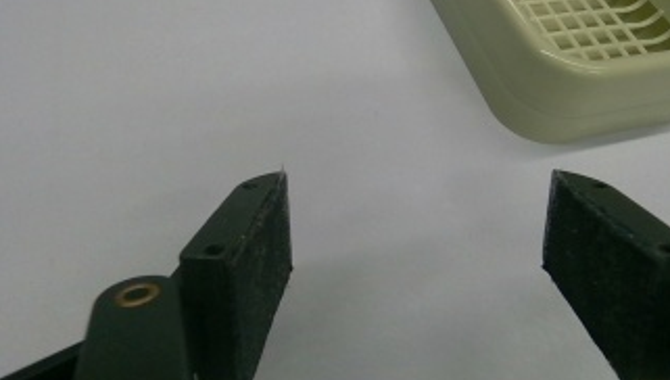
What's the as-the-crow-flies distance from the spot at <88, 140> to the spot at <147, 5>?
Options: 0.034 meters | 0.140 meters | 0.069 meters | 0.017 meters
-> 0.069 meters
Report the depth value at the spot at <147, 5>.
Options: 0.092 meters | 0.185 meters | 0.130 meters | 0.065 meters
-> 0.185 meters
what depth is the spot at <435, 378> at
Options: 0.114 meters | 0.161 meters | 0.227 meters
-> 0.114 meters
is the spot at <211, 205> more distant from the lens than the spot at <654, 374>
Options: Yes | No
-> Yes
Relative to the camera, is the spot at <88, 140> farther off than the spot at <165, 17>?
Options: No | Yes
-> No
